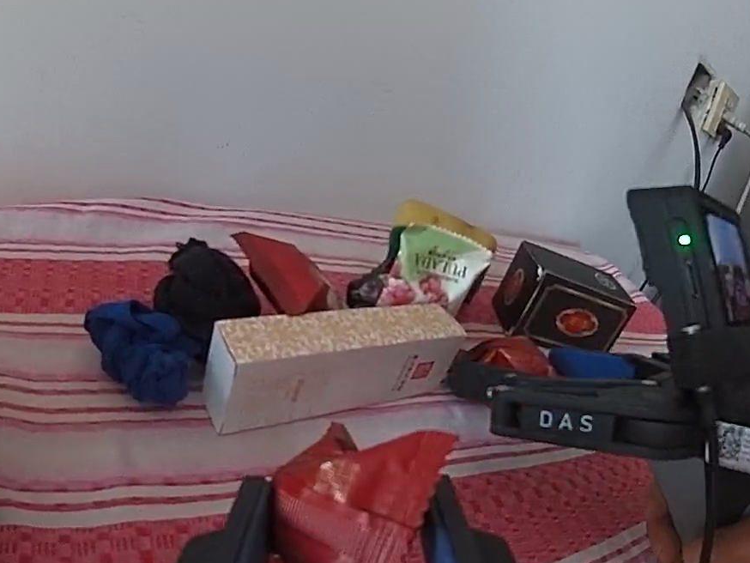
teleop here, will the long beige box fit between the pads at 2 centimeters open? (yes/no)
No
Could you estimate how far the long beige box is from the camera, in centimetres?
19.8 centimeters
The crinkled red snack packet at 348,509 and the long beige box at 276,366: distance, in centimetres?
10.4 centimeters
